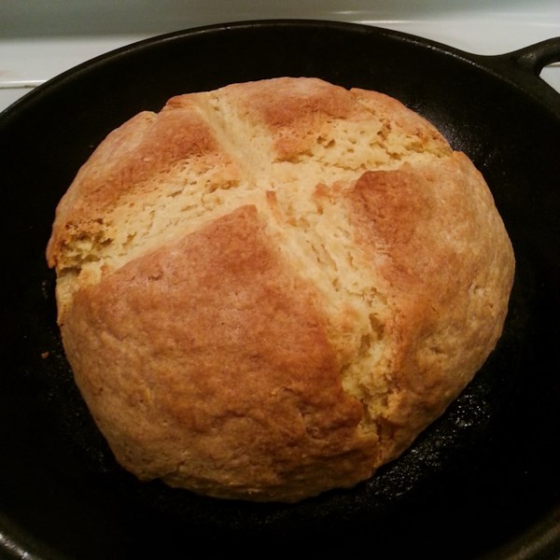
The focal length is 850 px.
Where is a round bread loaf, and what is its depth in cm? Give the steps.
Location: (275, 287)
Endpoints: (66, 343), (503, 227)
Size in pixels = sqrt((503 - 66)^2 + (343 - 227)^2) = 452 px
Physical size: about 20.5 cm
Depth = focal length * physical size / size in pixels = 850 * 20.5 / 452 = 38.6 cm
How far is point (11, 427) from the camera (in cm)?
41.5
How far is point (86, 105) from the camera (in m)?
0.507
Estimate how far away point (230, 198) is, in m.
0.403
